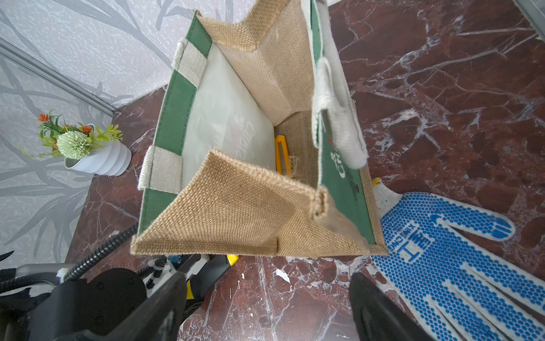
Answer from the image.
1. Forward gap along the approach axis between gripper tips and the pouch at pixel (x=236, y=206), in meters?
0.076m
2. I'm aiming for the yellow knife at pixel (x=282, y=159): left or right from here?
right
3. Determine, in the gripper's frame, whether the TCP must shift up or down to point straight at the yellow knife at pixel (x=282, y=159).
down
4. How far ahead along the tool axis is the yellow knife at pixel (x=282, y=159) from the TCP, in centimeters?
27.4cm
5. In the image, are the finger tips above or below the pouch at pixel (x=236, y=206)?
below
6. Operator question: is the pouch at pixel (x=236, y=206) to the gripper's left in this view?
yes
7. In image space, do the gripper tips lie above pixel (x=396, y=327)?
yes
